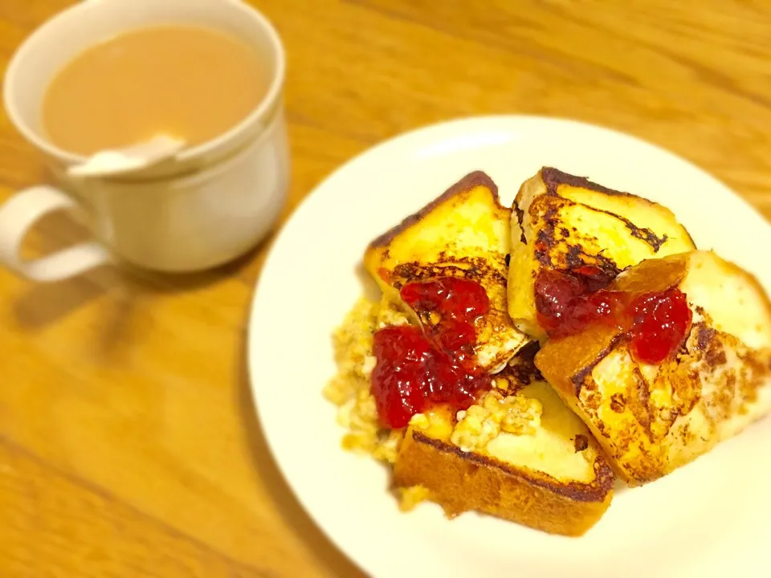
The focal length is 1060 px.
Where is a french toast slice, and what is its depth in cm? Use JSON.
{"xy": [511, 457], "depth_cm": 32.7}
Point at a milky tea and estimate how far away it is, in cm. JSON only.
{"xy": [152, 89], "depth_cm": 36.3}
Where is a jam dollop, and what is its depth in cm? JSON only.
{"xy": [613, 310], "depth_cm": 32.4}
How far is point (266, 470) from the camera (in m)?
0.359
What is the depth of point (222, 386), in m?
0.376
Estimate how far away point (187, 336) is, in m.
0.387
